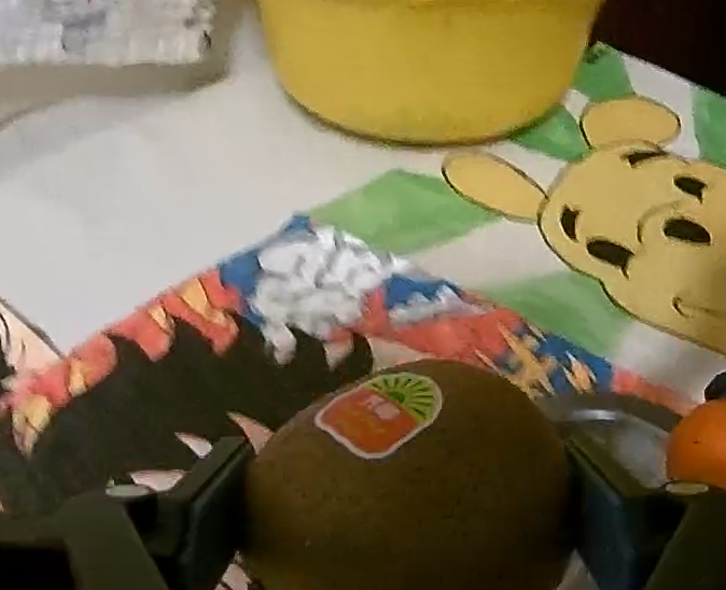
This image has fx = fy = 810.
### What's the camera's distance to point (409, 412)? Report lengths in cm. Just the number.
13.6

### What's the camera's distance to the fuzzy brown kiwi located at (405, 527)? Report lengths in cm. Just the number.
12.4

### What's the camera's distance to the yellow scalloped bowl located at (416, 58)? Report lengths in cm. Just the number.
34.9

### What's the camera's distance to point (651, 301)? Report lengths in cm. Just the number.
31.4

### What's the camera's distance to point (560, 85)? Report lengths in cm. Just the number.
39.9

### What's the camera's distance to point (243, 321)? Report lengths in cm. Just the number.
30.2

